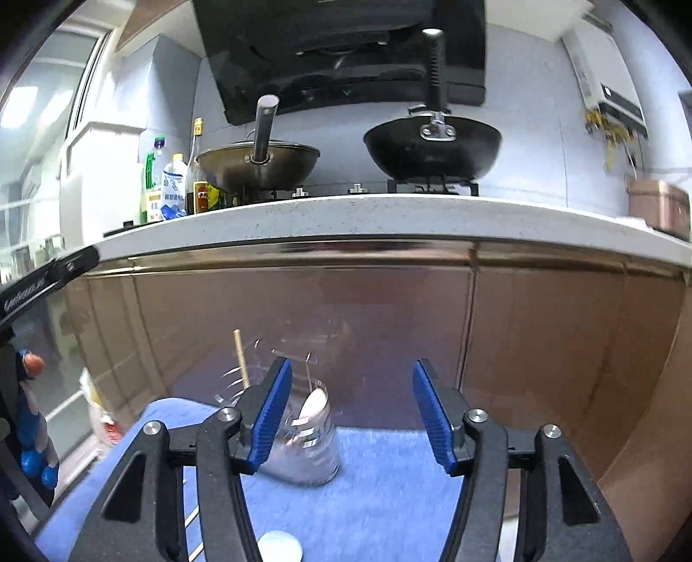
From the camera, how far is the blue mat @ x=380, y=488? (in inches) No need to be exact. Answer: 11 in
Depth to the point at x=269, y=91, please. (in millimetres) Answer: 654 mm
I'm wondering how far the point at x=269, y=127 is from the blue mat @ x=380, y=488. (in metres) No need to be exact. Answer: 0.55 m
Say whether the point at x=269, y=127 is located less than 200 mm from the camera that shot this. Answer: Nope
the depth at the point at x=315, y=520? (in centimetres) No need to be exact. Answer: 23 cm
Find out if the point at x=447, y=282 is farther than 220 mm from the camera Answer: Yep
